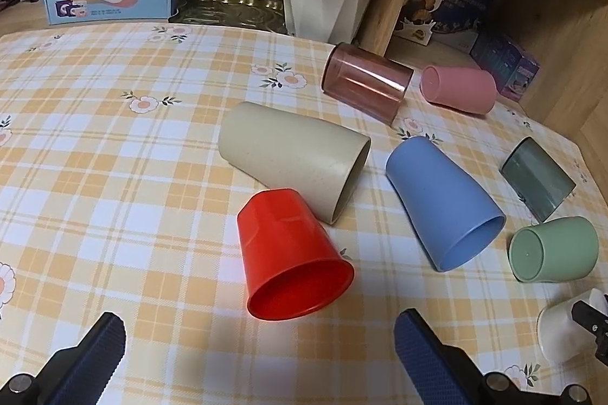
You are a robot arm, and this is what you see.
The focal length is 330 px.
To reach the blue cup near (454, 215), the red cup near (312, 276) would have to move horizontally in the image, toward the right.
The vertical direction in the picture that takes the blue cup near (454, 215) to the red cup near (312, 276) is down.
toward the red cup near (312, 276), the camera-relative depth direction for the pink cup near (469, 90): closer
